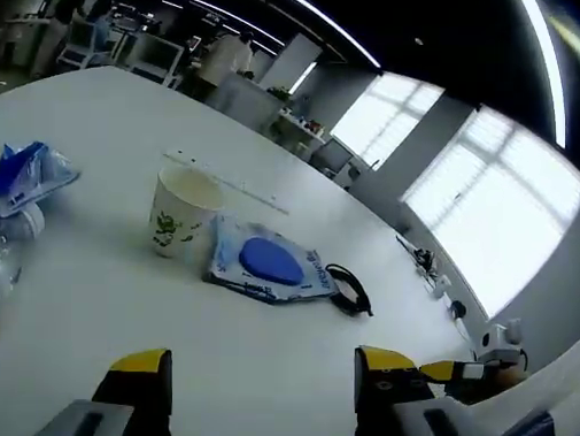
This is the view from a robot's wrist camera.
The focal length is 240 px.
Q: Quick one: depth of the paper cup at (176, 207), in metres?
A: It's 0.205 metres away.
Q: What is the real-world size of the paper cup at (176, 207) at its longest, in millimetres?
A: Probably 95 millimetres.
